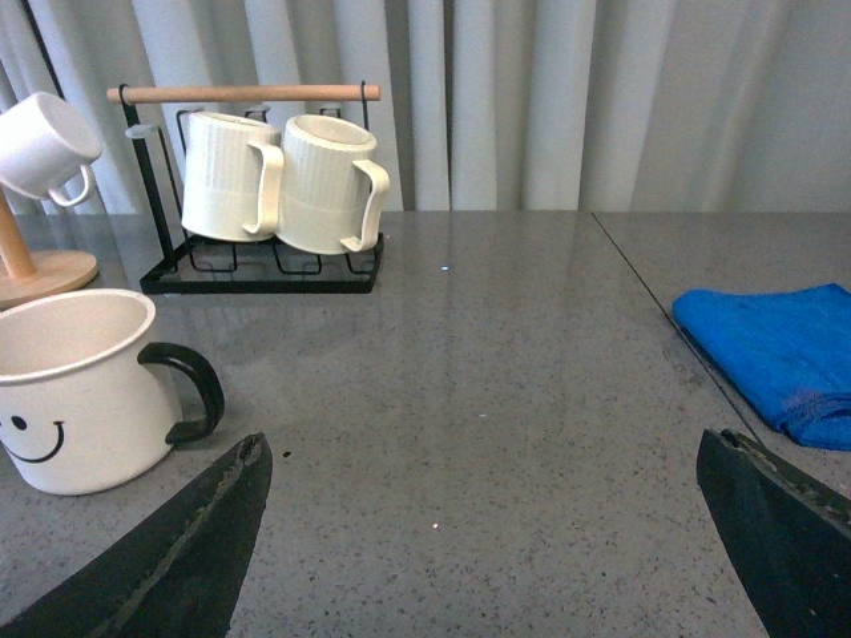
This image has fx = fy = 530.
side shift to align with the blue cloth @ <781, 346> (mm; positive means right): 249
side shift to align with the small white cup @ <234, 160> (mm; positive means right): -167
the blue cloth @ <781, 346> approach-axis distance ahead of gripper (mm): 247
